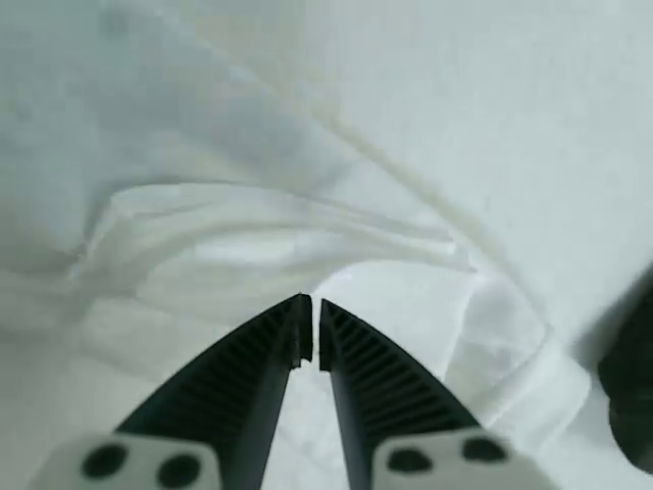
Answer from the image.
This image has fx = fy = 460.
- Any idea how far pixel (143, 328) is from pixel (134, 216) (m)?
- 0.044 m.
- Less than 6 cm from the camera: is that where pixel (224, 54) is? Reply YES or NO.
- NO.
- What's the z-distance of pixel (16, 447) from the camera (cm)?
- 19.6 cm.
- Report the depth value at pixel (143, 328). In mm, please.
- 178 mm.
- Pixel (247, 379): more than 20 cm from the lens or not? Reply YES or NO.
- NO.
